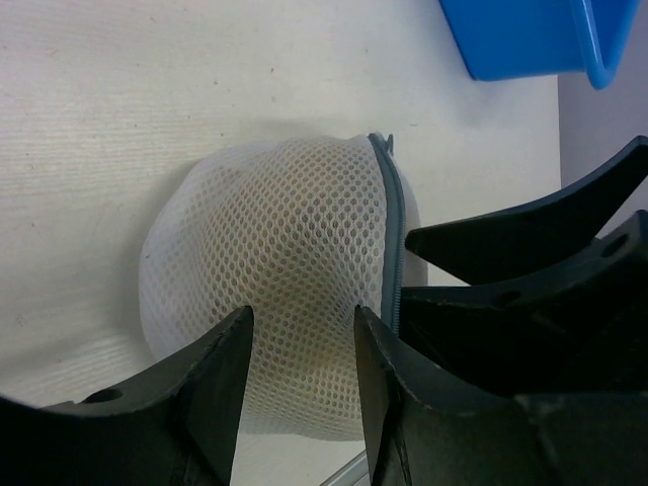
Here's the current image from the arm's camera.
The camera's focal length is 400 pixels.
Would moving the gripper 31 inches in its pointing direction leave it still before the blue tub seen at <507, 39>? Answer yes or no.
No

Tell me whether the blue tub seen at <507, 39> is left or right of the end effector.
Right, that's it.

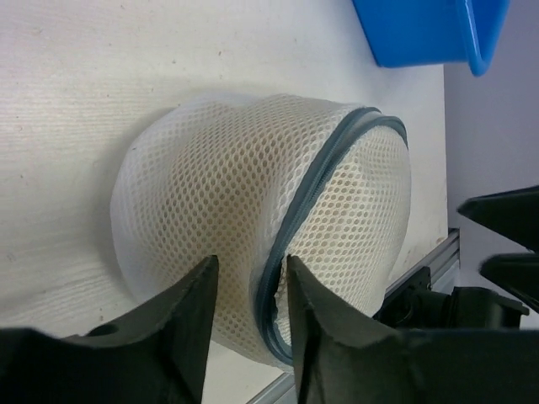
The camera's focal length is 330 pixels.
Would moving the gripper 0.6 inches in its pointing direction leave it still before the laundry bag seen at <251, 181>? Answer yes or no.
Yes

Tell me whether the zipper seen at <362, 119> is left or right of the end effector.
Right, that's it.

